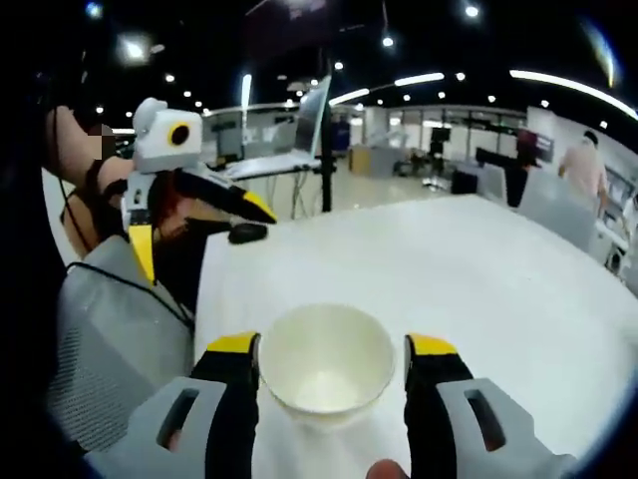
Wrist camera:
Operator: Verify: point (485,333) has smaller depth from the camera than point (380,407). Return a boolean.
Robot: False
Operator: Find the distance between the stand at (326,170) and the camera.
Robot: 69.0 cm.
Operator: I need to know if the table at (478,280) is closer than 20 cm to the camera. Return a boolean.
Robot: False
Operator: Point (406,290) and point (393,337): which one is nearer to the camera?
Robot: Point (393,337).
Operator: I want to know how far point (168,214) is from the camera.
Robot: 20.7 cm.
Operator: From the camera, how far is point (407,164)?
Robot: 519.5 cm.
